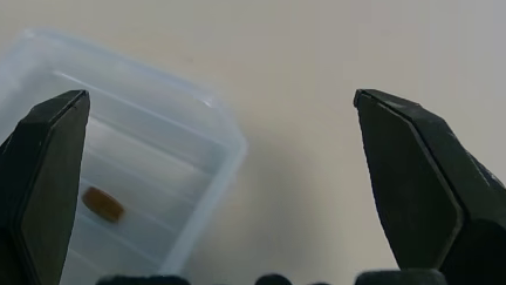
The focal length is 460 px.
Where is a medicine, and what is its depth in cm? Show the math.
Position in the image: (102, 205)
Edges: (84, 192), (121, 217)
Apparent size = √((121 - 84)² + (217 - 192)²) = 45 px
Actual size ≈ 1.9 cm
Depth = focal length × actual size / apparent size = 460 × 1.9 / 45 = 19.4 cm
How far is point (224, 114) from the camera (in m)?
0.215
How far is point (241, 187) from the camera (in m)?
0.191
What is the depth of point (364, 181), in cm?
18.3
